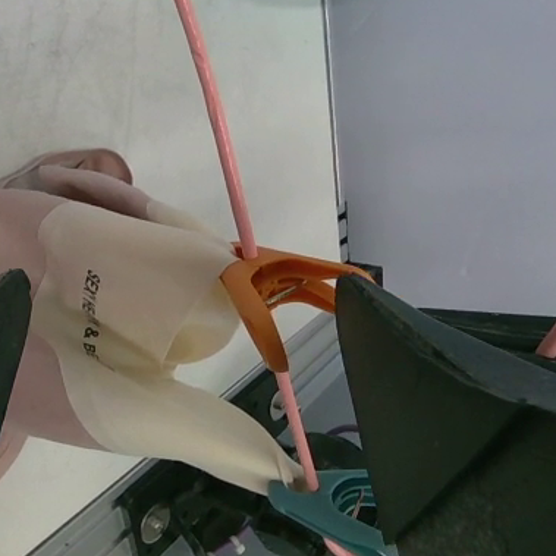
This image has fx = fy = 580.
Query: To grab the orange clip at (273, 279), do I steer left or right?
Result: right
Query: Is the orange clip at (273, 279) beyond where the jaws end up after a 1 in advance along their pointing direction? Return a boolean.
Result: false
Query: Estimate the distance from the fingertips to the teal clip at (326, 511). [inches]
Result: about 4.6 in
